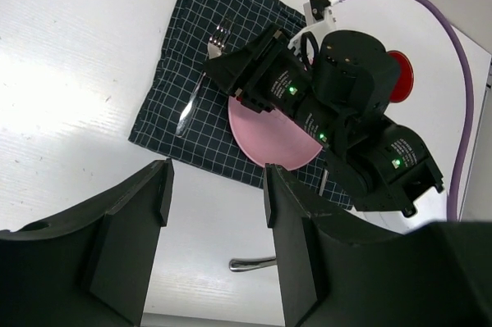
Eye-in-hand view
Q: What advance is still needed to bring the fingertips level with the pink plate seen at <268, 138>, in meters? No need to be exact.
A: Around 0.24 m.
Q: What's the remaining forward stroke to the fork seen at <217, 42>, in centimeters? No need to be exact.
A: Around 33 cm.
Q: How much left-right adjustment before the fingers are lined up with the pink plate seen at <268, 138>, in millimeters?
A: Right 66 mm.
